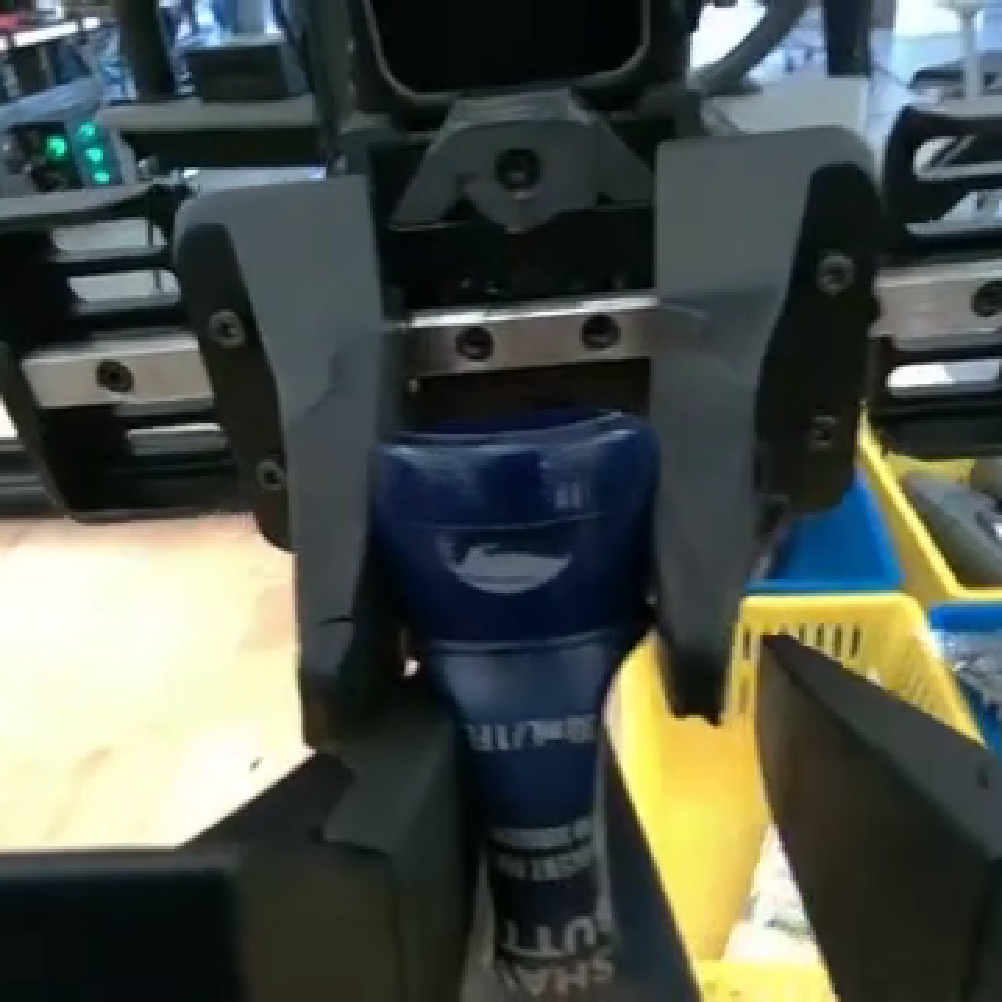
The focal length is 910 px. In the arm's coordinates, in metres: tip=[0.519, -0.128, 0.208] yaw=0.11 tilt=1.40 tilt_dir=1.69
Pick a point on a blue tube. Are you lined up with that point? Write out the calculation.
Blue tube: pixel (510, 694)
Where the gripper would land if lowered vertically: (622, 667)
Error right in the image ≈ -0.012 m
Error up in the image ≈ -0.021 m
Image right, in the arm's axes = (cos(yaw), sin(yaw)) = (cos(0.11), sin(0.11)) = (0.994, 0.110)
Image up, in the arm's axes = (-sin(yaw), cos(yaw)) = (-0.110, 0.994)
Move = error right × image right + error up × image up = -0.012 × (0.994, 0.110) + (-0.021) × (-0.110, 0.994) = (-0.010, -0.022) m
New position = tip + move = (0.519, -0.128) + (-0.010, -0.022) = (0.509, -0.150) m
Distance to move = √((-0.010)² + (-0.022)²) = 0.024 m
Lined up (within 0.02 m)? 0.024 ≥ 0.02, so no
